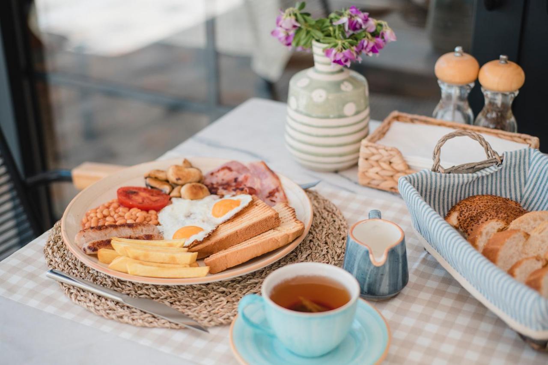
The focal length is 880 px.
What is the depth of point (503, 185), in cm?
102.8
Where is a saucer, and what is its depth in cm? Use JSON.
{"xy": [347, 351], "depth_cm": 84.8}
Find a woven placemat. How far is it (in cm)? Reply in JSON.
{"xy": [201, 294], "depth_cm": 94.4}
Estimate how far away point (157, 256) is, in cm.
94.0
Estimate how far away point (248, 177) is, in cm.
111.8
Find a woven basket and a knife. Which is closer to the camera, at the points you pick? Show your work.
Woven basket: at (392, 160), depth ≈ 113.8 cm
Knife: at (129, 300), depth ≈ 92.0 cm
Comparison: 92.0 < 113.8
Closer to the camera: knife
